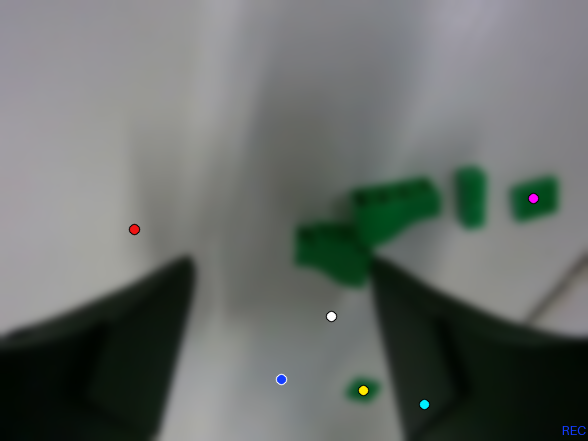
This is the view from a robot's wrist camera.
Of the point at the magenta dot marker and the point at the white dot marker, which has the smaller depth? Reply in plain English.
Pretty sure it's the point at the magenta dot marker.
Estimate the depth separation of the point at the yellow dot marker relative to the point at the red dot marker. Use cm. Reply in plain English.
About 5.7 cm.
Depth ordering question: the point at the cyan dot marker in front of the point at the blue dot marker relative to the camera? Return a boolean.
true
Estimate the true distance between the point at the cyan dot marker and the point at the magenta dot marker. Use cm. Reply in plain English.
approx 10.0 cm
